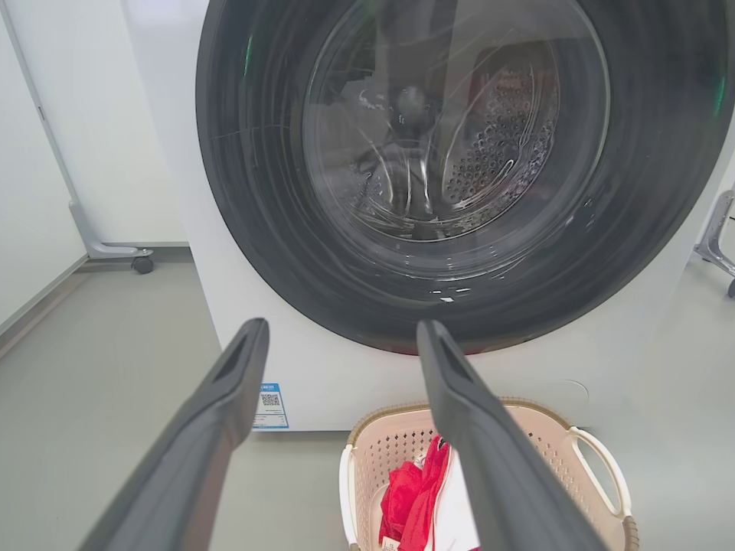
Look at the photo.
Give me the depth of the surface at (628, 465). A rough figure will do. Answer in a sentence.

The surface at (628, 465) has a depth from the camera of 22 inches.

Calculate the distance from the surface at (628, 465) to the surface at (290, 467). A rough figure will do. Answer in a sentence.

Between the surface at (628, 465) and the surface at (290, 467), the distance is 19 inches.

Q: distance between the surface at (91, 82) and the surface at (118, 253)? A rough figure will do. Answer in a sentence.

The surface at (118, 253) lies at a distance from the surface at (91, 82) of about 18 inches.

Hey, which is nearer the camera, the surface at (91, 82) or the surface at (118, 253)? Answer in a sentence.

Of the surface at (91, 82) and the surface at (118, 253), the shallower in depth is the surface at (91, 82).

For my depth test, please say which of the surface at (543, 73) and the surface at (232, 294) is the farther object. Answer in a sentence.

Between the surface at (543, 73) and the surface at (232, 294), the one lying at greater depth is the surface at (232, 294).

